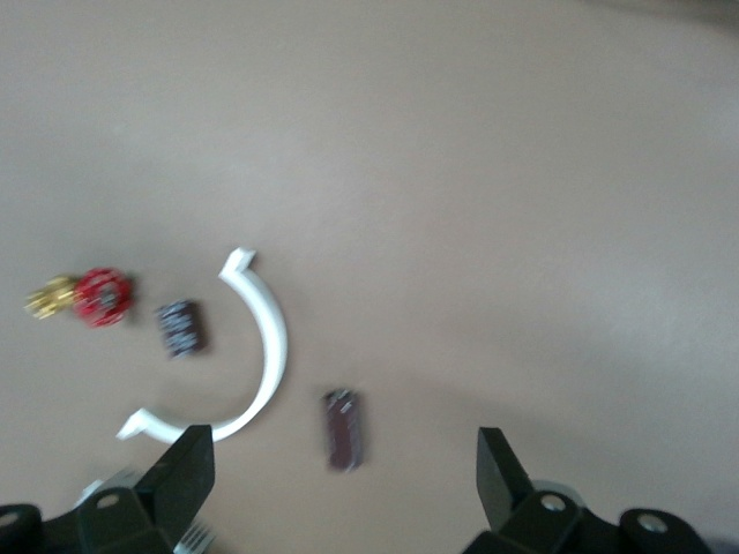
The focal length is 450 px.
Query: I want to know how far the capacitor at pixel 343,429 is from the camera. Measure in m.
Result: Depth: 0.375 meters.
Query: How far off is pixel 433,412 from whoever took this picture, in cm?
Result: Around 38.5 centimeters.
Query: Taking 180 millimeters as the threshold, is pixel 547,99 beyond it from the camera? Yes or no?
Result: Yes
